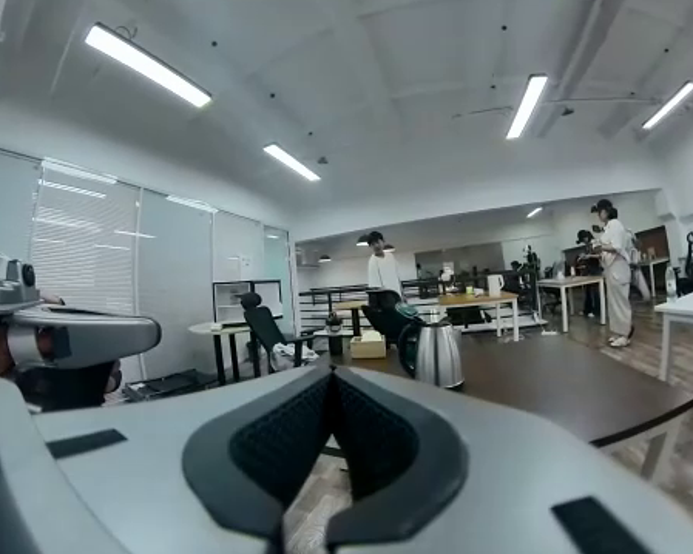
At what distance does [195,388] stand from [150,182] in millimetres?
2524

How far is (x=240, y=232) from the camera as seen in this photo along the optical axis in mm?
3588

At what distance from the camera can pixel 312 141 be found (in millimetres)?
3747

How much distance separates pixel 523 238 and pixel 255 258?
641.1 cm

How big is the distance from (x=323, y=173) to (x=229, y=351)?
3843mm

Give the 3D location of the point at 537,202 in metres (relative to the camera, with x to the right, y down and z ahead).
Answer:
(3.437, -1.248, 3.371)

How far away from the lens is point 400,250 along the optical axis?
6.65 m

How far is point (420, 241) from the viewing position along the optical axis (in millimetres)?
6435

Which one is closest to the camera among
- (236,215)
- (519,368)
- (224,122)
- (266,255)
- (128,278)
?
(519,368)

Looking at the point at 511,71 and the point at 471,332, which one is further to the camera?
the point at 471,332

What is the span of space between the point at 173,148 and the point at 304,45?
7.417ft

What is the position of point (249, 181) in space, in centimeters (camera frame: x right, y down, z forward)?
(-181.5, -176.3, 391.2)

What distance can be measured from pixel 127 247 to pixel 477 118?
17.600 ft

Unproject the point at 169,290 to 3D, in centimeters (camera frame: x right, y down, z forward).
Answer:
(-213.3, 20.7, 240.8)

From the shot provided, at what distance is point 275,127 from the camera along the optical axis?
3.20 m

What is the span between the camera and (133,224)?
6.586ft

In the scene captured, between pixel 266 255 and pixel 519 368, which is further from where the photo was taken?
pixel 266 255

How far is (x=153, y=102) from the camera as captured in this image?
77.26 inches

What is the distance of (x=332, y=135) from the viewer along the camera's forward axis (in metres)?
3.63

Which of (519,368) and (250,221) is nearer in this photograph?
(519,368)

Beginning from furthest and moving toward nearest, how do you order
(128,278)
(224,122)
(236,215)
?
(236,215) > (224,122) > (128,278)

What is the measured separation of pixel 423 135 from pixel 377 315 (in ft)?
11.76

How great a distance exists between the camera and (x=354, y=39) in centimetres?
187.1
